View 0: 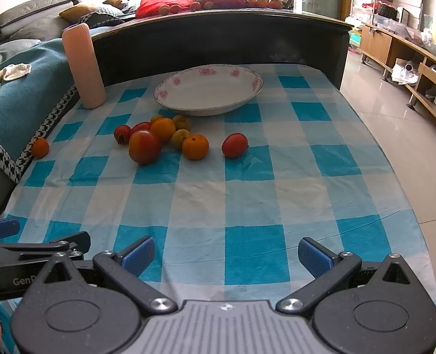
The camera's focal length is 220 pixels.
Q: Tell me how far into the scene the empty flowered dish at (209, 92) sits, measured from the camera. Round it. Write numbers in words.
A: Thirty-seven centimetres.
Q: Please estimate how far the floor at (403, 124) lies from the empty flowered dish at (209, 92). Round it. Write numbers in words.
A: One hundred six centimetres.
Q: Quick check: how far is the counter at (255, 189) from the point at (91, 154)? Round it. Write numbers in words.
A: Twenty-five centimetres.
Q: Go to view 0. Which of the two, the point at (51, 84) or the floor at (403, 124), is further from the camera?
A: The floor at (403, 124).
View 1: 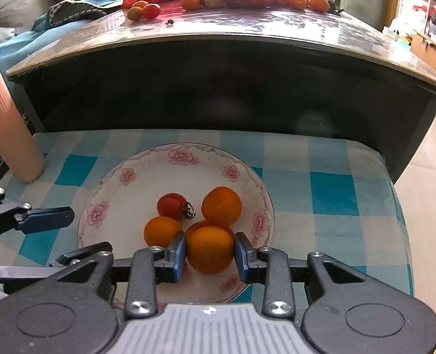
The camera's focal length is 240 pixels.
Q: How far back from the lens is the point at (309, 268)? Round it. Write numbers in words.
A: Eight centimetres.
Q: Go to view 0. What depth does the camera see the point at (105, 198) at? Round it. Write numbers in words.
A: Twenty-four centimetres.
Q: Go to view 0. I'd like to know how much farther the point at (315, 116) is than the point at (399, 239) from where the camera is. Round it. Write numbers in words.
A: Fifteen centimetres.
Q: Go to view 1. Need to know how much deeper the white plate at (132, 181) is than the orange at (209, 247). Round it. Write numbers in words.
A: Eight centimetres.
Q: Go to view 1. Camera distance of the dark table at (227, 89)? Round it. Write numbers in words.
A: Twenty-five centimetres.
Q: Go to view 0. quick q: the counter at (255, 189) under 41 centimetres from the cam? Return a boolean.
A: True
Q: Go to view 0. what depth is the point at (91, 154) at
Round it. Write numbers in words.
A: Thirty centimetres.
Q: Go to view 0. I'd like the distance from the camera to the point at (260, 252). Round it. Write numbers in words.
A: Eighteen centimetres.
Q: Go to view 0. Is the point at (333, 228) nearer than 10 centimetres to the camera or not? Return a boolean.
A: False
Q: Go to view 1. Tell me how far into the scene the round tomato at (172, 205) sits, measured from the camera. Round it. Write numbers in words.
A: Twenty-one centimetres.
